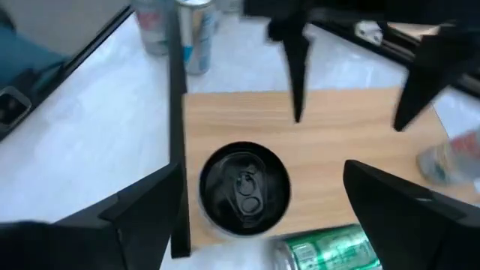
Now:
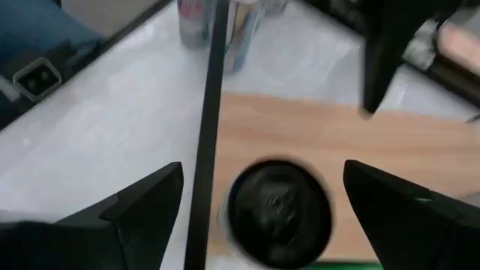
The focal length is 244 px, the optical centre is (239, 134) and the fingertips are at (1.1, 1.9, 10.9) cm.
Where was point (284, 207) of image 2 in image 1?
[248, 184]
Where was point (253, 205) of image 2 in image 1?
[221, 186]
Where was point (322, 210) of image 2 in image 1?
[283, 182]
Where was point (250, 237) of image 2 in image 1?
[220, 212]
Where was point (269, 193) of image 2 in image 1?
[234, 173]
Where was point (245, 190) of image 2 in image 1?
[213, 175]
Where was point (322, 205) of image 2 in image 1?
[283, 179]
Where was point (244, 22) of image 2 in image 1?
[201, 26]
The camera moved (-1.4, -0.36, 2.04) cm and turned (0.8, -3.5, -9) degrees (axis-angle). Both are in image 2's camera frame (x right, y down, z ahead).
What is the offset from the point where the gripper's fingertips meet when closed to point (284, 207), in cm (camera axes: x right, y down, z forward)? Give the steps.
Match in image 1: (248, 184)
Lens distortion: small
With the camera's turn undone = (248, 184) rotated by (-0.8, 3.5, 9) degrees = (255, 190)
Shift in x = 255 - 284 = -29 px
Pixels from centre = 255 - 239 = 16 px
Depth = (focal length * move right - pixels from centre * move ahead) / shift = (244 * (-1.4) - 16 * 2.04) / (-29) = (-341.6 - 32.64) / (-29) = -374.24 / (-29) = 12.9 cm
Right of the camera = (x - centre x) * depth / focal length = (284 - 239) * 12.9 / 244 = 2.4 cm
Down from the camera = (y - centre y) * depth / focal length = (207 - 134) * 12.9 / 244 = 3.9 cm
Offset = (right, down, depth) - fingertips = (2.4, 3.9, 12.9) - (1.1, 1.9, 10.9) = (1.3, 2.0, 2.0) cm
Between the fingers? no
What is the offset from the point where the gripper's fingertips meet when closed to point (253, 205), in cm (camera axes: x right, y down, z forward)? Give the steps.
Match in image 1: (221, 186)
Lens distortion: small
With the camera's turn undone = (221, 186) rotated by (-0.8, 3.5, 9) degrees = (228, 187)
Shift in x = 228 - 253 = -25 px
Pixels from centre = 228 - 239 = -11 px
Depth = (focal length * move right - pixels from centre * move ahead) / shift = (244 * (-1.4) - (-11) * 2.04) / (-25) = (-341.6 - (-22.44)) / (-25) = -319.16 / (-25) = 12.8 cm
Right of the camera = (x - centre x) * depth / focal length = (253 - 239) * 12.8 / 244 = 0.7 cm
Down from the camera = (y - centre y) * depth / focal length = (205 - 134) * 12.8 / 244 = 3.7 cm
Offset = (right, down, depth) - fingertips = (0.7, 3.7, 12.8) - (1.1, 1.9, 10.9) = (-0.4, 1.8, 1.9) cm
Between the fingers? no
